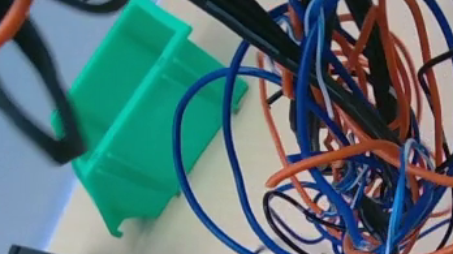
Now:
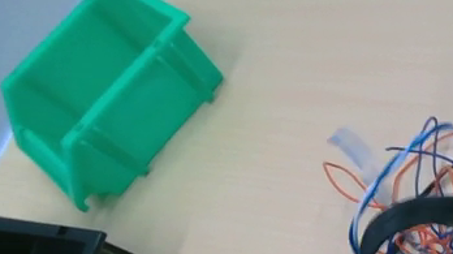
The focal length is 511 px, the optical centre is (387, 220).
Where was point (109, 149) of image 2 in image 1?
[132, 174]
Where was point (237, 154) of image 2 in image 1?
[254, 168]
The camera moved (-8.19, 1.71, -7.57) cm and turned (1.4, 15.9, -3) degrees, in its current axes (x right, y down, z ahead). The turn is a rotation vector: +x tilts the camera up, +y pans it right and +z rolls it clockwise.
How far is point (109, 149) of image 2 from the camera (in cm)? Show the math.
Match in image 1: (132, 174)
Lens distortion: small
With the camera's turn undone = (132, 174) rotated by (-1.4, -15.9, 3) degrees = (-75, 158)
Shift in x = -75 − 109 = -184 px
Pixels from centre = -75 − 387 = -462 px
Depth = (focal length × move right − pixels from centre × move ahead) ÷ shift = (511 × (-8.19) − (-462) × (-7.57)) ÷ (-184) = (-4185.09 − 3497.34) ÷ (-184) = -7682.43 ÷ (-184) = 41.8 cm
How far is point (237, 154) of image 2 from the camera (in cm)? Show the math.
Match in image 1: (254, 168)
Lens distortion: small
With the camera's turn undone = (254, 168) rotated by (-1.4, -15.9, 3) degrees = (90, 163)
Shift in x = 90 − 237 = -147 px
Pixels from centre = 90 − 387 = -297 px
Depth = (focal length × move right − pixels from centre × move ahead) ÷ shift = (511 × (-8.19) − (-297) × (-7.57)) ÷ (-147) = (-4185.09 − 2248.29) ÷ (-147) = -6433.38 ÷ (-147) = 43.8 cm
